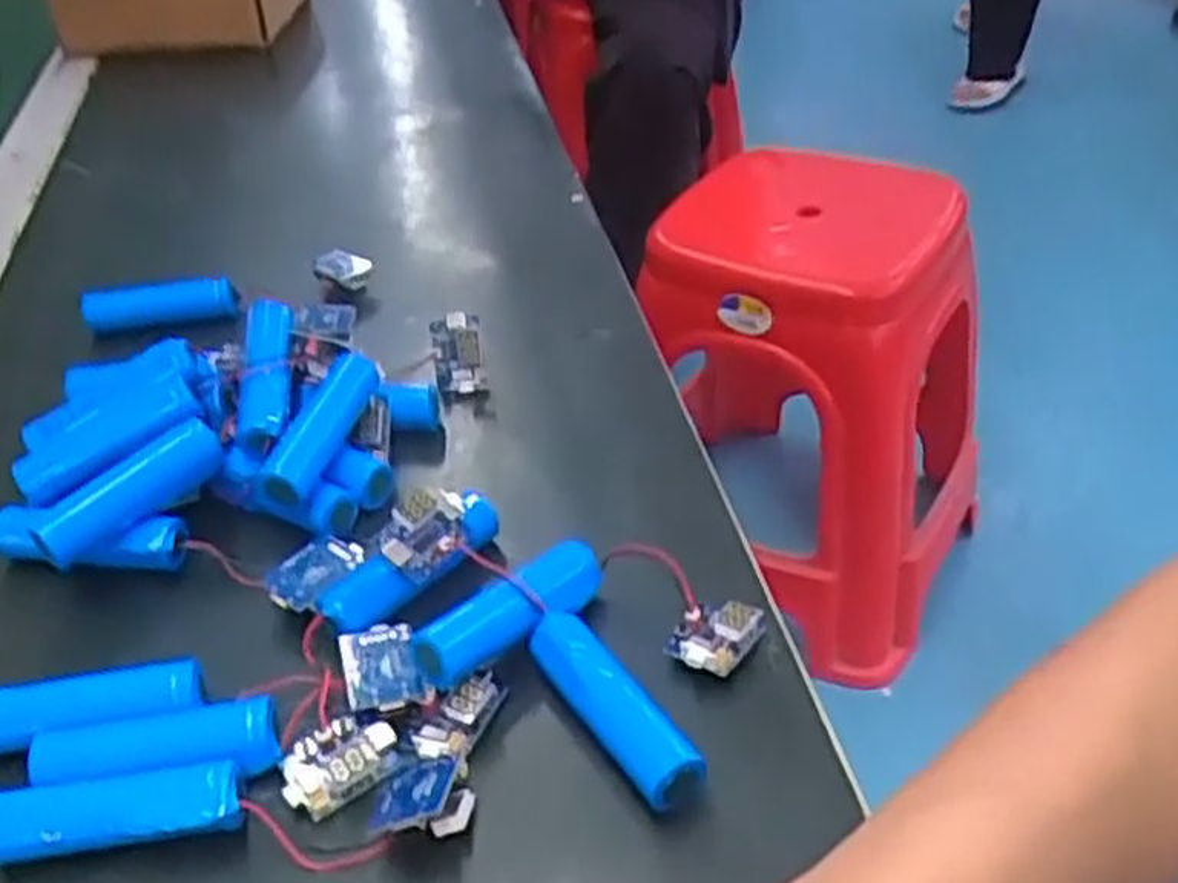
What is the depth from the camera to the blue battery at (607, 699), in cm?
32.3
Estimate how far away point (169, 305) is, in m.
0.517
